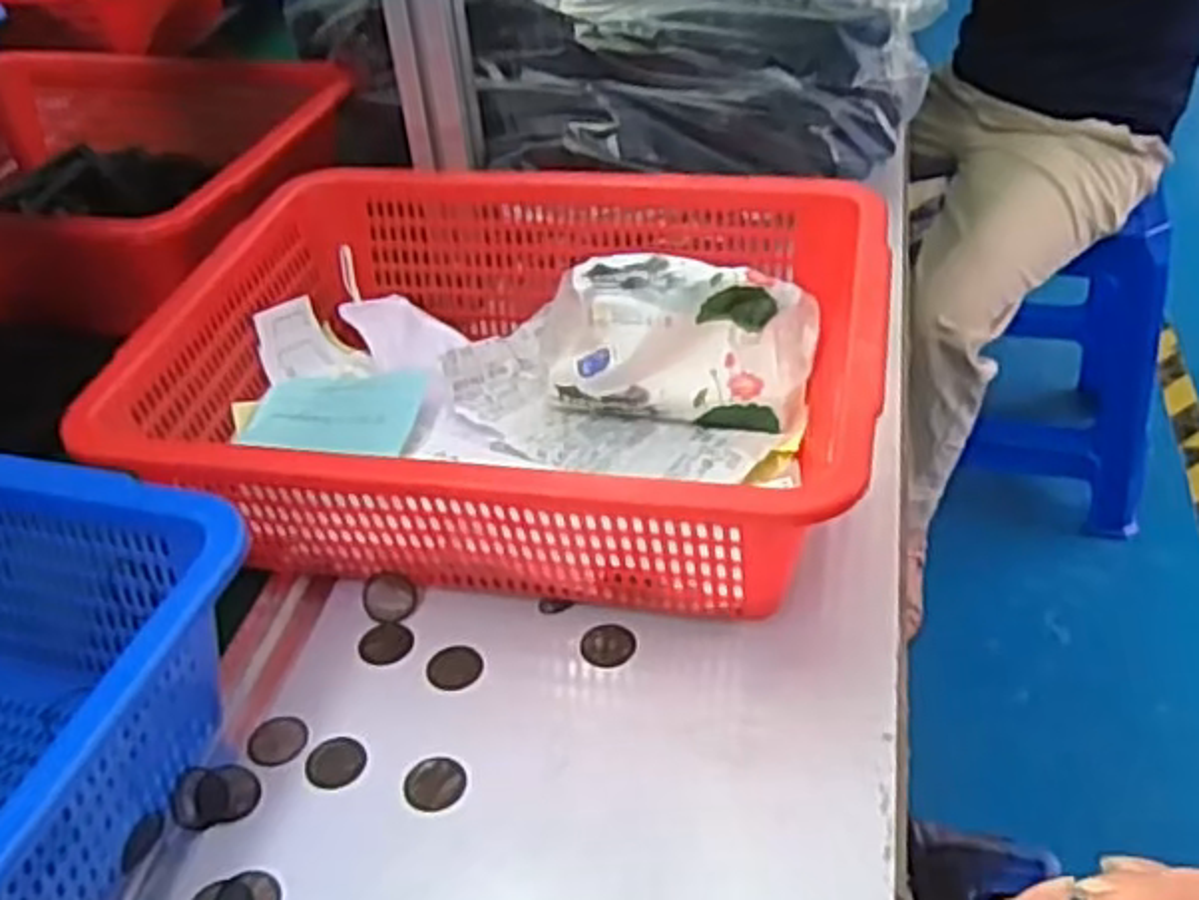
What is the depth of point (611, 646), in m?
0.574
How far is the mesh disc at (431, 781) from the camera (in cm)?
51.8
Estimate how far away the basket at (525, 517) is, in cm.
65.9
